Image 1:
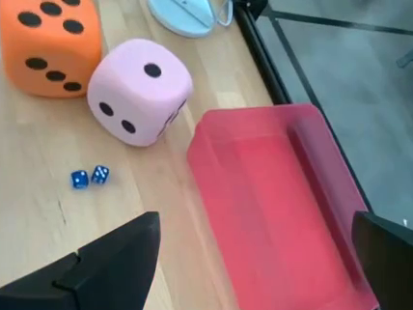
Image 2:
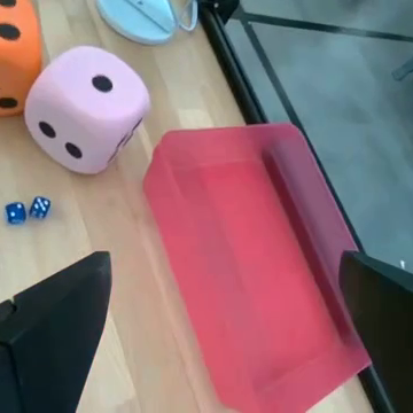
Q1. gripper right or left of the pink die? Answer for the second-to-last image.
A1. right

